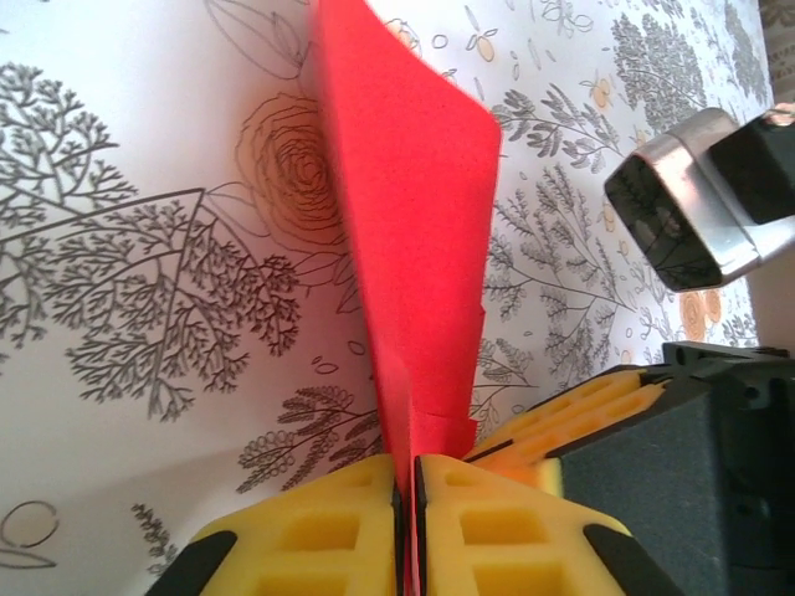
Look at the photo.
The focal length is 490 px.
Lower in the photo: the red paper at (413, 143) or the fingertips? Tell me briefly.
The fingertips are lower in the photo.

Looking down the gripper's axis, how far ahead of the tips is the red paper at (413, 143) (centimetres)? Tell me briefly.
Approx. 8.0 centimetres.

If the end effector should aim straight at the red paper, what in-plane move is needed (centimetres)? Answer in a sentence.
Move the gripper 0.1 centimetres right and 5.1 centimetres up.

